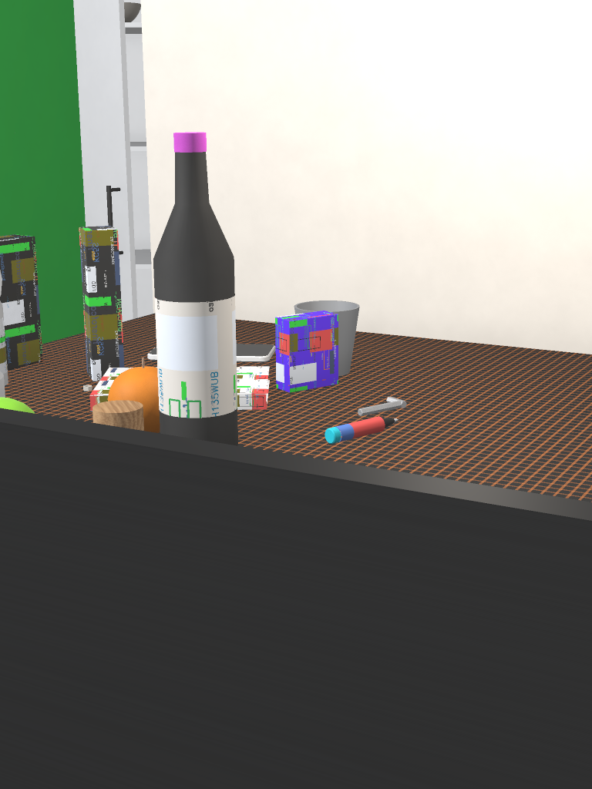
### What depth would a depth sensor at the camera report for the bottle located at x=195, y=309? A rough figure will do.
1.1m.

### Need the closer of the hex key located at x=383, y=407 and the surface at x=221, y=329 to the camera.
The surface at x=221, y=329.

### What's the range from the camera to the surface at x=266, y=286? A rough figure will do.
1.8m.

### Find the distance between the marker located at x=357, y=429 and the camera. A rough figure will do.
1.2m.

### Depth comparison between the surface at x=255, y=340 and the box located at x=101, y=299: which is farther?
The surface at x=255, y=340.

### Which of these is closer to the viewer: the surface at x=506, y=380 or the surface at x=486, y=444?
The surface at x=486, y=444.

